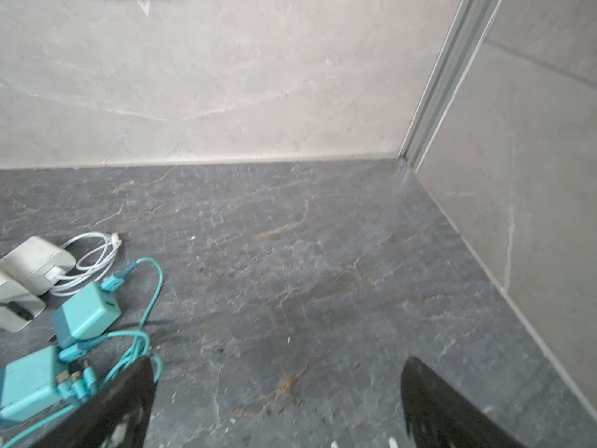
Question: Please report the offset of the white charger plug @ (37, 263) from the fingertips as a signed x, y, z triple in mm along the camera axes x right, y up, z forward.
Answer: (-256, 11, 172)

